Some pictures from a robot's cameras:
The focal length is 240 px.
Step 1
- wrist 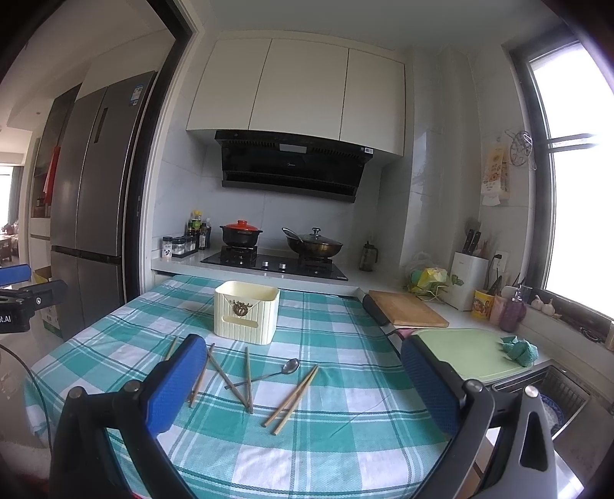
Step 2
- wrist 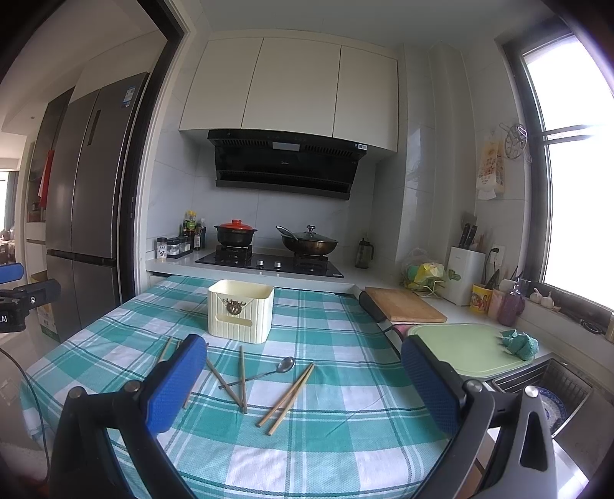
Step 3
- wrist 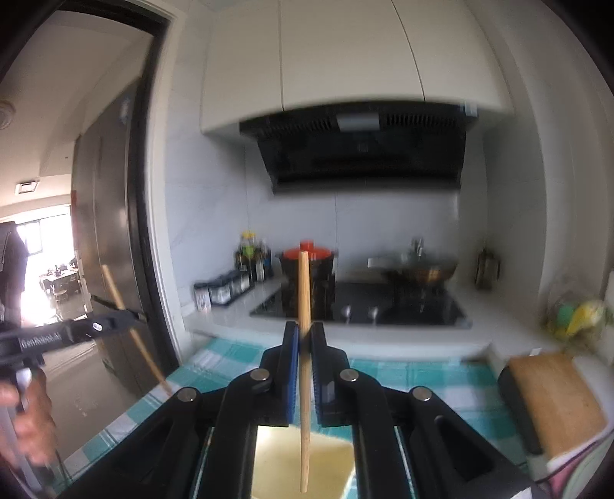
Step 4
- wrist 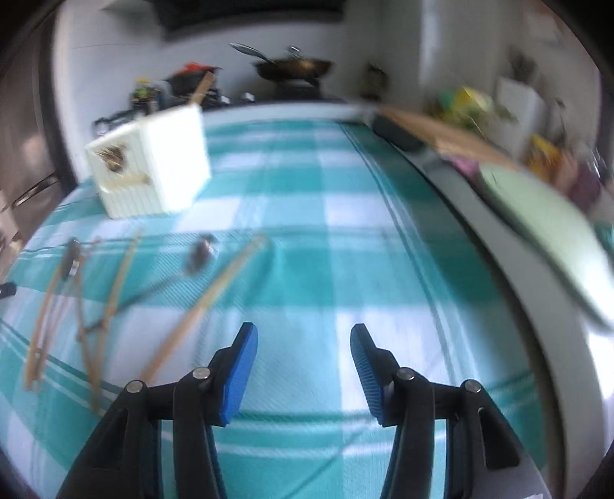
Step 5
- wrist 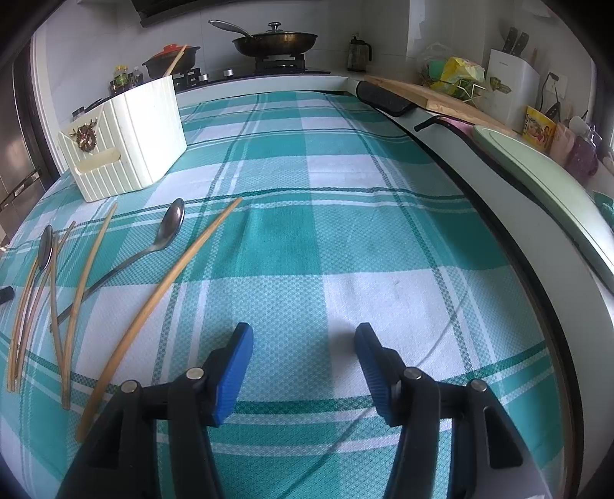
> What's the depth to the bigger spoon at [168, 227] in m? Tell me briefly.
Its depth is about 0.16 m.
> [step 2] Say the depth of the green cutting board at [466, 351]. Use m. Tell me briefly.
About 0.45 m from the camera.
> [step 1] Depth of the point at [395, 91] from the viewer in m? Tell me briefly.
Close to 1.07 m.
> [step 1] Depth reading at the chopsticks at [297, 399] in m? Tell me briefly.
I'd say 0.40 m.
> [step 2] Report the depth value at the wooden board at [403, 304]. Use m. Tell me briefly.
Roughly 0.75 m.
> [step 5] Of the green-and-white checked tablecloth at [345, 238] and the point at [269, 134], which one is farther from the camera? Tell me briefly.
That would be the point at [269, 134].
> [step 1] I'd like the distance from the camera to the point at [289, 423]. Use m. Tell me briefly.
Looks like 0.33 m.
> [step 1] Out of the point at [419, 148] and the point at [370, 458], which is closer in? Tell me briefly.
The closer one is the point at [370, 458].
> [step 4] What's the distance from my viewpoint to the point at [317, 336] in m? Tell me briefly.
About 0.16 m.
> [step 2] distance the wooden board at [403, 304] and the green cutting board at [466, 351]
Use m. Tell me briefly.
They're about 0.32 m apart.
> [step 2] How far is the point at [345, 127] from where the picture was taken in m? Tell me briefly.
I'd say 1.11 m.
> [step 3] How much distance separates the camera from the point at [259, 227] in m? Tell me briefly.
Roughly 1.24 m.
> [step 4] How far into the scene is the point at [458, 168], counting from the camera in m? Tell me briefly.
The camera is 0.23 m from the point at [458, 168].
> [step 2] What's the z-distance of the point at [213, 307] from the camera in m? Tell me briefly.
Its depth is about 0.56 m.
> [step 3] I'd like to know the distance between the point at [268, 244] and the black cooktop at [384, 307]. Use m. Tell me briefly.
I'd say 0.70 m.
